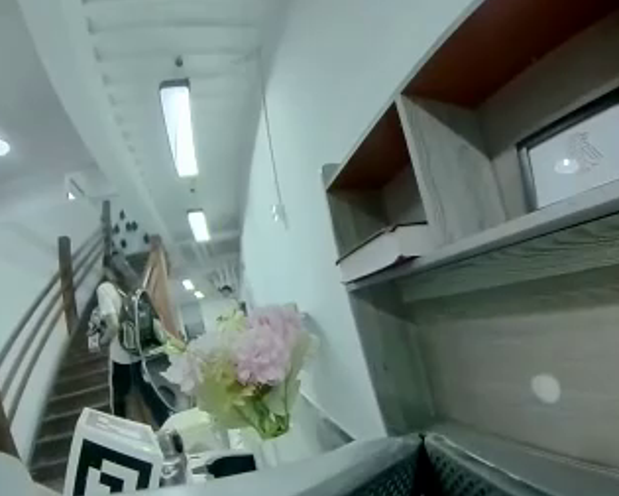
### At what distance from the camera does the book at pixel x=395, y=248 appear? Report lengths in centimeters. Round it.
37

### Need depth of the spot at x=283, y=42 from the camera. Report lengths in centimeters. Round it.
147

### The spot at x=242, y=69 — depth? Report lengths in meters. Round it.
2.24

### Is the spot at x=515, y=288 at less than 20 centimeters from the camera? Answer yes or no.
No

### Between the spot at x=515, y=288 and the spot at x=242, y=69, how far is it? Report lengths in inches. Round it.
98

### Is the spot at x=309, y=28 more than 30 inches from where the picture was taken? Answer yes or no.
Yes

